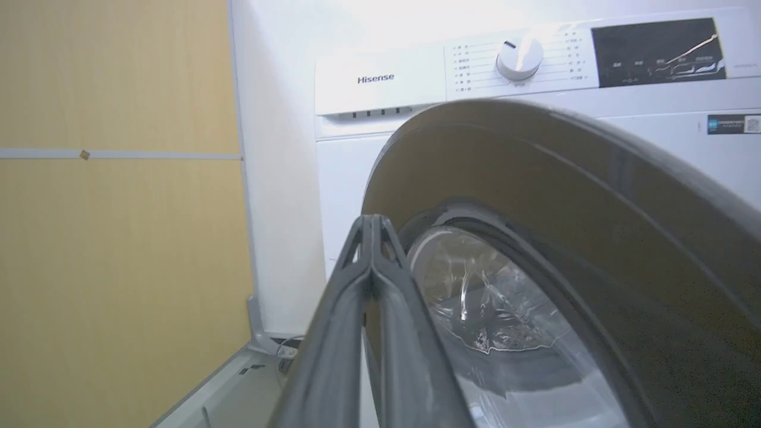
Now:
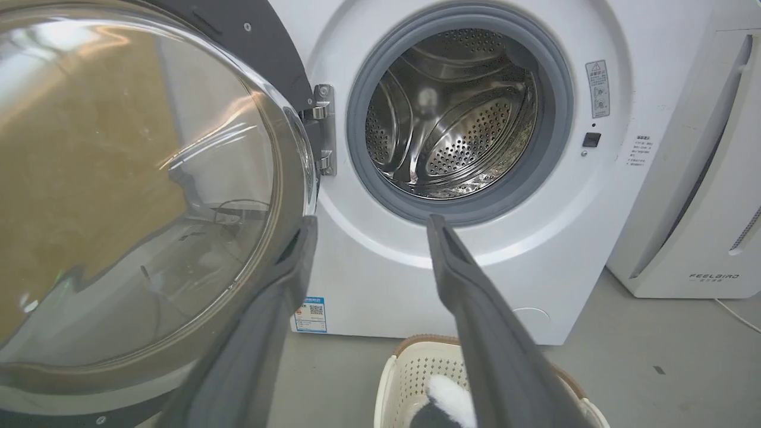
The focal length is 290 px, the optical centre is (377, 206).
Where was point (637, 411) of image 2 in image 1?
out of view
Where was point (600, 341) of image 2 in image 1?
out of view
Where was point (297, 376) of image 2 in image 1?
out of view
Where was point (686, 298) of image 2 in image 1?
out of view
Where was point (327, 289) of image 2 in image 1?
out of view
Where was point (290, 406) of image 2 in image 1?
out of view
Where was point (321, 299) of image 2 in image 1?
out of view
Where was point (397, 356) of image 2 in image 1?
out of view
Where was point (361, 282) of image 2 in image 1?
out of view
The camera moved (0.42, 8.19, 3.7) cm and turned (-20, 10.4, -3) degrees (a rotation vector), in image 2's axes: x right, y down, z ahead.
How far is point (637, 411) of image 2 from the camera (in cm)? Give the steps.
Match in image 1: out of view, so can't triangulate
Depth by eye: about 52.5 cm
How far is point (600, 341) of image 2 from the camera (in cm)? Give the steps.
Match in image 1: out of view, so can't triangulate
Depth by eye: about 66.7 cm
